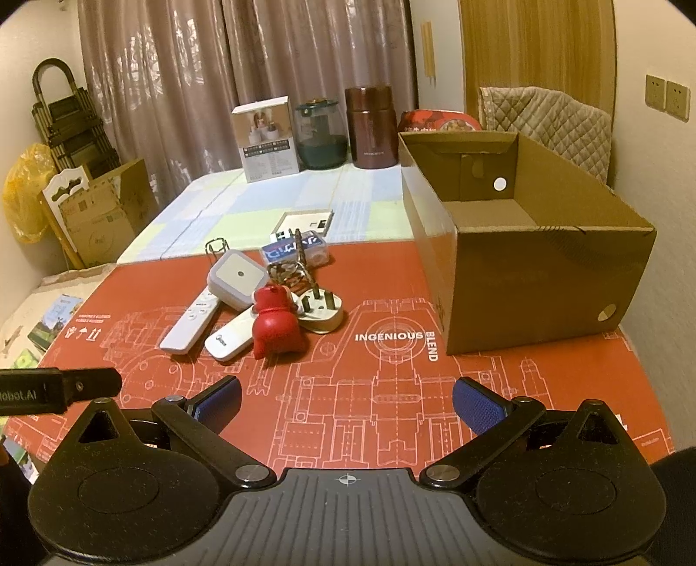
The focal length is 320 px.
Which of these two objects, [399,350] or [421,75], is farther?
[421,75]

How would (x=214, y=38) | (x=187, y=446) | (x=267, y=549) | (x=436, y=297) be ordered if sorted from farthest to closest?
(x=214, y=38), (x=436, y=297), (x=187, y=446), (x=267, y=549)

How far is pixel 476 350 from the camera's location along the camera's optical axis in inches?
11.24

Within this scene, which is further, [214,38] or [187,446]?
[214,38]

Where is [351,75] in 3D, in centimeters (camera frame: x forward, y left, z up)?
(126.1, -2.1, 105.5)

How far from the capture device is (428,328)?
32.1 cm

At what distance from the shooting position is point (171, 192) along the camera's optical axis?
5.543ft

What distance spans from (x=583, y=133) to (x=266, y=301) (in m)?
0.886

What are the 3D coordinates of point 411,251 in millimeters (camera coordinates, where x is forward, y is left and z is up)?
(432, -88, 69)

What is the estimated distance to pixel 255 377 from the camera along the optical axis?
29.9 centimetres

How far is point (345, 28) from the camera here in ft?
3.629

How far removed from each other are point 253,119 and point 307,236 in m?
0.399

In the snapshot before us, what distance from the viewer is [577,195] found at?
0.315m

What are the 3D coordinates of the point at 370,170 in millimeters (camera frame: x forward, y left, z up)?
(686, -53, 292)

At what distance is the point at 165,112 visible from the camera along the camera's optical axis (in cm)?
135.4

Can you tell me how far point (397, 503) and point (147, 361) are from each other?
1.209 feet

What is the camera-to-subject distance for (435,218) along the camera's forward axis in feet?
0.897

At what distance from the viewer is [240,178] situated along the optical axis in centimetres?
76.4

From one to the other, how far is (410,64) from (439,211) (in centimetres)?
141.8

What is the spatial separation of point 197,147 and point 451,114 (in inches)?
57.67

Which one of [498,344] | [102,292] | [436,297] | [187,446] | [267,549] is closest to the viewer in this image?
[267,549]

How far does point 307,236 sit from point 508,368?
0.304m

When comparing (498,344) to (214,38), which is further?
(214,38)
